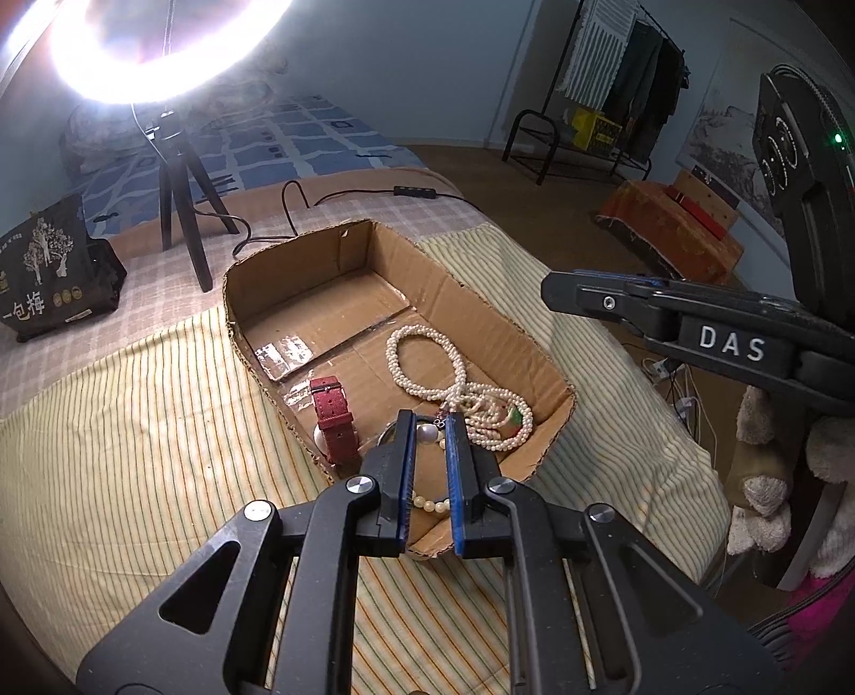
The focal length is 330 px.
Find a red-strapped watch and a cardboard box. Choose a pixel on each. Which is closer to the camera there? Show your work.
Red-strapped watch: at (336, 440), depth ≈ 18.2 cm
Cardboard box: at (313, 305), depth ≈ 30.2 cm
Comparison: 18.2 < 30.2
Closer to the camera: red-strapped watch
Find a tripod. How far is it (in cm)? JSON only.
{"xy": [176, 151], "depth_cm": 22.0}
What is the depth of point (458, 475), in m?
0.085
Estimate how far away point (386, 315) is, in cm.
31.1
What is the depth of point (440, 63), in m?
1.311
